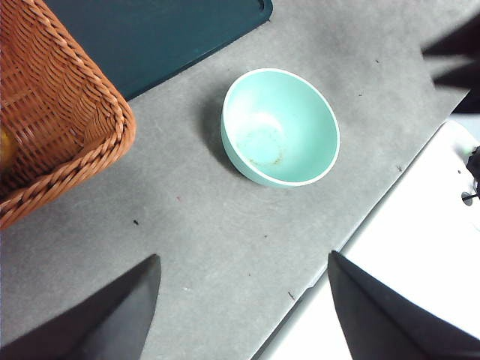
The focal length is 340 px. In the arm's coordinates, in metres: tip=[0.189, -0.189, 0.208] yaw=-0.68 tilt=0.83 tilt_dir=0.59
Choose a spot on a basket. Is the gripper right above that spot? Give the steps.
Basket: at (70, 123)
Spot straight below the gripper: (179, 303)
Error right in the picture ≈ -0.105 m
Error up in the picture ≈ 0.140 m
Picture right, in the arm's axes = (cos(yaw), sin(yaw)) = (cos(-0.68), sin(-0.68)) = (0.778, -0.629)
Picture up, in the arm's axes = (-sin(yaw), cos(yaw)) = (0.629, 0.778)
Move = error right * picture right + error up * picture up = -0.105 * (0.778, -0.629) + 0.140 * (0.629, 0.778) = (0.006, 0.175) m
Target = tip + move = (0.189, -0.189) + (0.006, 0.175) = (0.195, -0.014) m
Length of the move = sqrt(0.006^2 + 0.175^2) = 0.175 m
Lined up (within 0.02 m)? 0.175 >= 0.02, so no
